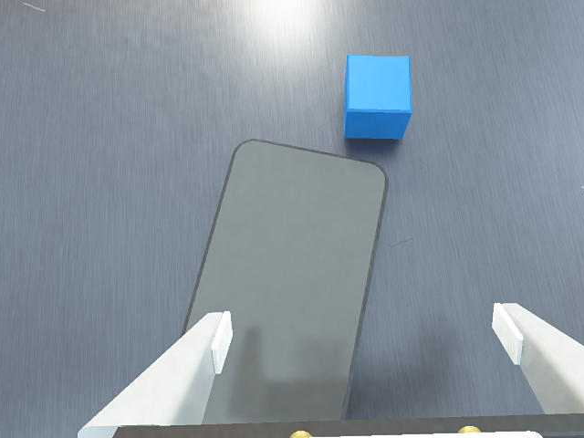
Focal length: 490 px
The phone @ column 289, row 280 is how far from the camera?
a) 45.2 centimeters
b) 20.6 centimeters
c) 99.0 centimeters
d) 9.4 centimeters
b) 20.6 centimeters

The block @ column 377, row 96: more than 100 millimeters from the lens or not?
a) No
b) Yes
b) Yes

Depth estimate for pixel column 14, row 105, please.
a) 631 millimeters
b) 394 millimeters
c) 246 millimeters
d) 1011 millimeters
c) 246 millimeters

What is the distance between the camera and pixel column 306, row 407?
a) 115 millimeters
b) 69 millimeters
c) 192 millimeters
c) 192 millimeters

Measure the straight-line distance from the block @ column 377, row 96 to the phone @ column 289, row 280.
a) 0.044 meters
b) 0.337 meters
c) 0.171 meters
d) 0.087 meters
d) 0.087 meters

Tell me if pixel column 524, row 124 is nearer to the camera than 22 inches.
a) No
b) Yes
b) Yes

